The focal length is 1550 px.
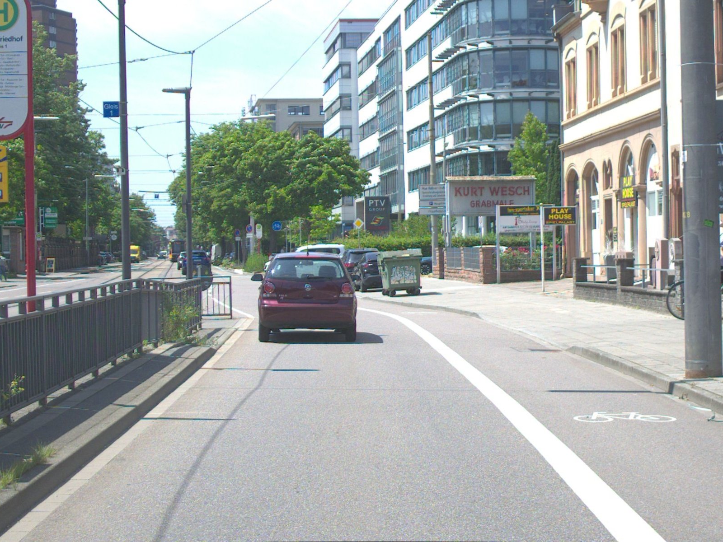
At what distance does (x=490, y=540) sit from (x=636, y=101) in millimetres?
40850

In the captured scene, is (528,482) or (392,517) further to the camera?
(528,482)

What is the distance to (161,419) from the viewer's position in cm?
1379

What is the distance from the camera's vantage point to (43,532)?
8349mm

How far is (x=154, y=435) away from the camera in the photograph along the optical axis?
41.6ft

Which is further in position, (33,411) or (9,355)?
(33,411)

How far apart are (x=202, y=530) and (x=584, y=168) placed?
49.0 metres

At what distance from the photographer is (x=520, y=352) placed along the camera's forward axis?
23.0 metres

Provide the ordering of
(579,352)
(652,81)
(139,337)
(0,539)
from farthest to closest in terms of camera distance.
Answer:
(652,81), (579,352), (139,337), (0,539)

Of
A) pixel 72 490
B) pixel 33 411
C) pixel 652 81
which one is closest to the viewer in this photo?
pixel 72 490

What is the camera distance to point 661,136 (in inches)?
1747

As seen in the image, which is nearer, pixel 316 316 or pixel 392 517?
pixel 392 517

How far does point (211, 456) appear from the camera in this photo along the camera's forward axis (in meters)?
11.3

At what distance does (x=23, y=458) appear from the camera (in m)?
10.2

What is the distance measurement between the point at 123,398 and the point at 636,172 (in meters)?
35.6

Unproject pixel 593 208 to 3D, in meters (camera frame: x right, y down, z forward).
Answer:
(8.62, -2.30, 57.40)

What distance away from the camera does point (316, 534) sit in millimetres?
8305

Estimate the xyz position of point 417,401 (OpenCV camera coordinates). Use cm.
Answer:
(56, 129, 1538)

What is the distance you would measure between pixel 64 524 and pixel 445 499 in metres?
2.35

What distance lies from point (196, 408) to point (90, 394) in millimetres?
1010

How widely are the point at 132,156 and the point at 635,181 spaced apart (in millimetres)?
30834

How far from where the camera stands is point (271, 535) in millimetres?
8342

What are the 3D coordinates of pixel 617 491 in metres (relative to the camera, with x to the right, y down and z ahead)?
(1.61, 1.38, 9.72)
